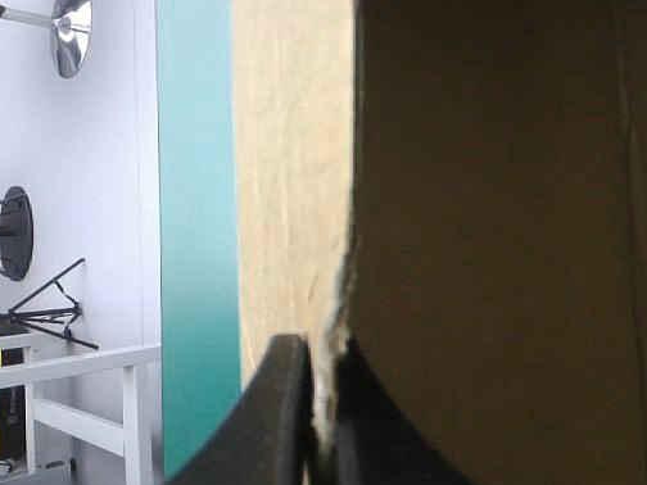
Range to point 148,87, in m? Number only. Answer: 2.892
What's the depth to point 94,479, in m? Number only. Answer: 3.449
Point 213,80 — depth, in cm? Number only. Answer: 45.9
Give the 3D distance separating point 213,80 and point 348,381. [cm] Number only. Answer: 39.7
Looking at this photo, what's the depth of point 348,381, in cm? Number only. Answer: 9.7
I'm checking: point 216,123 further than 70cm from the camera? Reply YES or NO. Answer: NO
